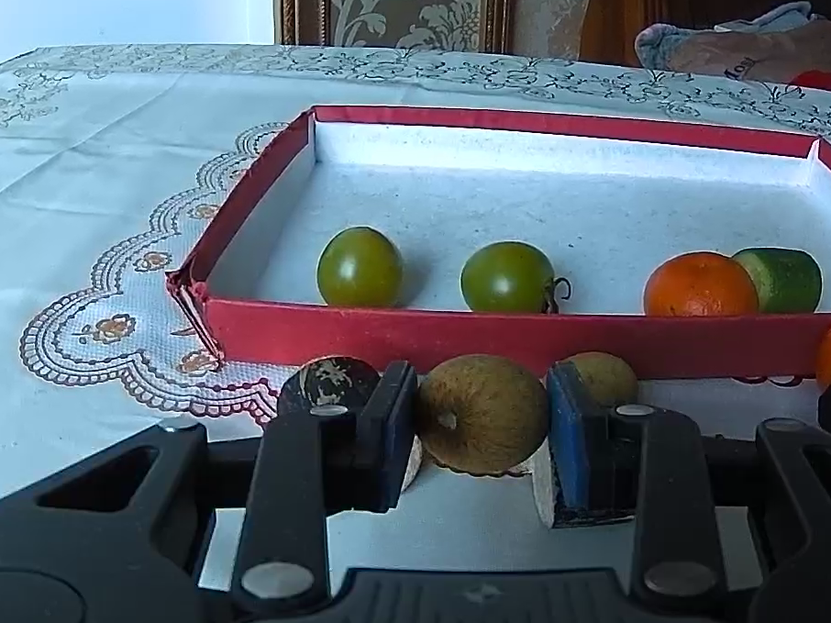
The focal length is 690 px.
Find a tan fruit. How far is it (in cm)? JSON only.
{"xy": [480, 412], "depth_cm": 13.7}
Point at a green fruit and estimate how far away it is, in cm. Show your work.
Location: (358, 271)
Edges: (317, 267), (403, 267)
Size in pixels = 403 - 317 = 86 px
True size ≈ 3.2 cm
Distance from the camera = focal length · true size / size in pixels = 690 · 3.2 / 86 = 25.7 cm
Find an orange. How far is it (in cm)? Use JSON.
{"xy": [694, 283], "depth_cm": 24.1}
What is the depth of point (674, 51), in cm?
115.0
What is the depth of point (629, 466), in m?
0.10
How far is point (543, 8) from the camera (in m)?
1.26
